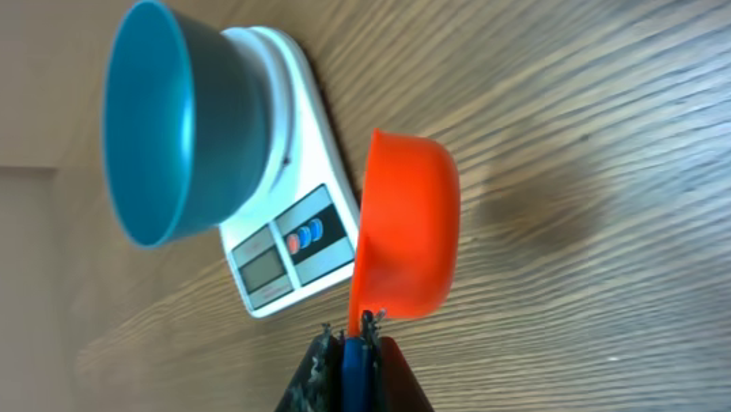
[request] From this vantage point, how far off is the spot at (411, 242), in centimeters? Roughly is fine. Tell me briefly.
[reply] The spot at (411, 242) has a depth from the camera of 13 centimeters.
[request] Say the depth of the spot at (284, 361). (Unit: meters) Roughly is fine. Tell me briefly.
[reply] The depth of the spot at (284, 361) is 0.37 meters.
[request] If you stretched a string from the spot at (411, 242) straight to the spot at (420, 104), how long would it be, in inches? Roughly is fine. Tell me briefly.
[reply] The distance of the spot at (411, 242) from the spot at (420, 104) is about 6 inches.
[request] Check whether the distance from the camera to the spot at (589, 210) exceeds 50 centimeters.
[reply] No.
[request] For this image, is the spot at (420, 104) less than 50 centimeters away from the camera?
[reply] Yes.
